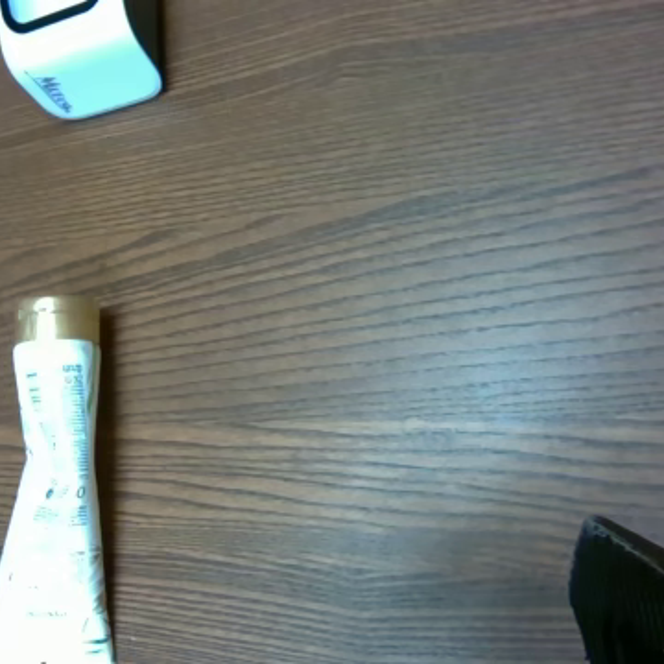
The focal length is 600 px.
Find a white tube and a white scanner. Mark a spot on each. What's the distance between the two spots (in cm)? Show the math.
White tube: pixel (48, 609), depth ≈ 30.9 cm
White scanner: pixel (82, 47), depth ≈ 35.3 cm
Gap in the image plane ≈ 31.4 cm
Depth gap = 35.3 − 30.9 = 4.4 cm
Straight-line distance = √(gap in the image plane² + depth gap²) = √(31.4² + 4.4²) = 31.7 cm
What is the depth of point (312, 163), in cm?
34.9
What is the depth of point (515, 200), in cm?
30.6
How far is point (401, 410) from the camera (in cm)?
30.4
